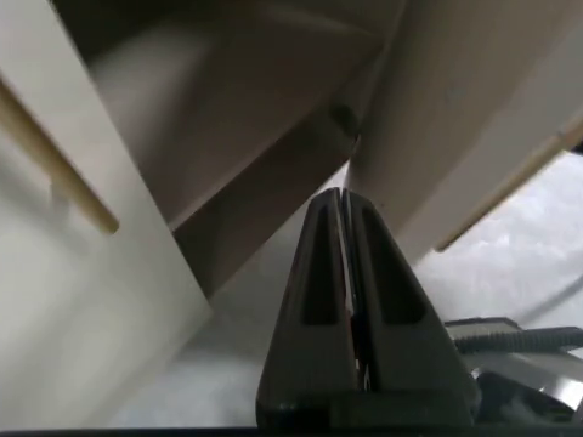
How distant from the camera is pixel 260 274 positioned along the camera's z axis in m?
0.699

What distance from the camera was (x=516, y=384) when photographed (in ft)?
1.698

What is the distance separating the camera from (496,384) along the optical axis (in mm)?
533

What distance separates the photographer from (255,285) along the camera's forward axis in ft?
2.292
